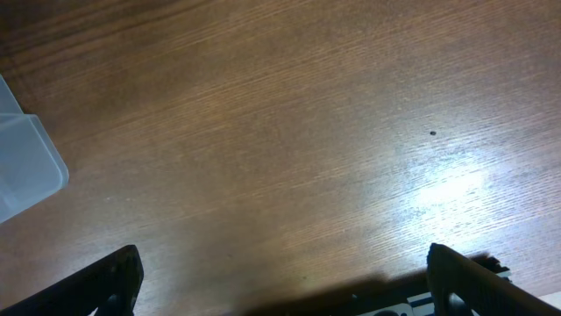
Moving straight along its axis, the tool tip reaches the level of the container at (33, 171) after 17.1 cm.
The left/right displacement of the container at (33, 171) relative to the tool tip is 24.0 cm to the left.
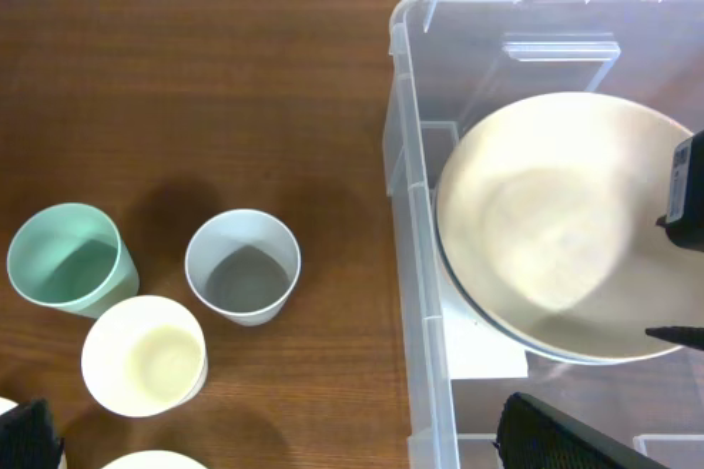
Moving straight along its axis, the tool tip reaches the level of the green cup at (71, 271) after 26.6 cm.
The left/right displacement of the green cup at (71, 271) relative to the tool tip is 17.5 cm to the left.
